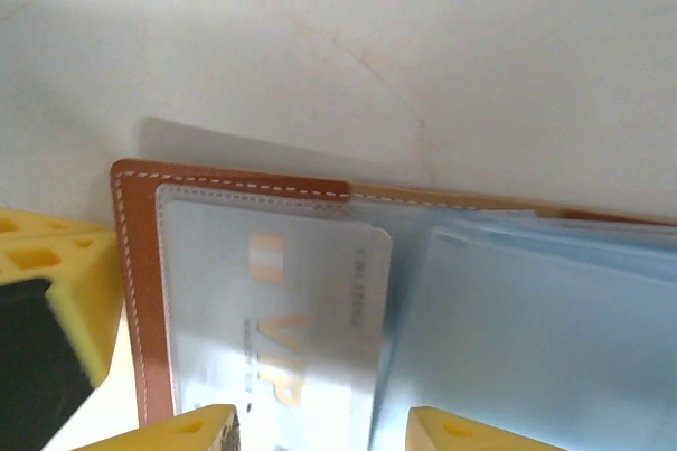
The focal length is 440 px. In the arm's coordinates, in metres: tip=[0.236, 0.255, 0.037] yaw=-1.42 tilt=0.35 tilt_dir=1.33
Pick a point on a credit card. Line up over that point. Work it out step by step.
Credit card: at (295, 325)
Going straight down, the gripper lands at: (345, 382)
Error right in the picture ≈ -0.013 m
Error up in the picture ≈ 0.014 m
Picture right, in the arm's axes = (cos(yaw), sin(yaw)) = (cos(-1.42), sin(-1.42)) = (0.150, -0.989)
Picture up, in the arm's axes = (-sin(yaw), cos(yaw)) = (0.989, 0.150)
Move = error right × picture right + error up × picture up = -0.013 × (0.150, -0.989) + 0.014 × (0.989, 0.150) = (0.012, 0.015) m
Goal = tip + move = (0.236, 0.255) + (0.012, 0.015) = (0.248, 0.270) m
Length of the move = √(0.012² + 0.015²) = 0.019 m
Lined up before moving (within 0.02 m)? 0.019 < 0.02, so yes
